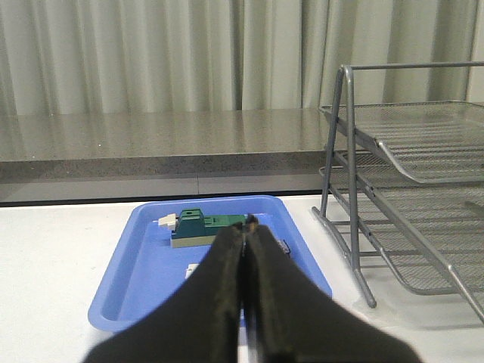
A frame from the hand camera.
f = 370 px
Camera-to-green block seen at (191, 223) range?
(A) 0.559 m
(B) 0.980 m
(A)
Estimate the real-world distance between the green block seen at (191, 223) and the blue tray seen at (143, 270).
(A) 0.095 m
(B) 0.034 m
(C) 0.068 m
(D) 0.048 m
(A)
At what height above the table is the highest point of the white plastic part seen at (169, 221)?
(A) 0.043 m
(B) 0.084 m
(A)
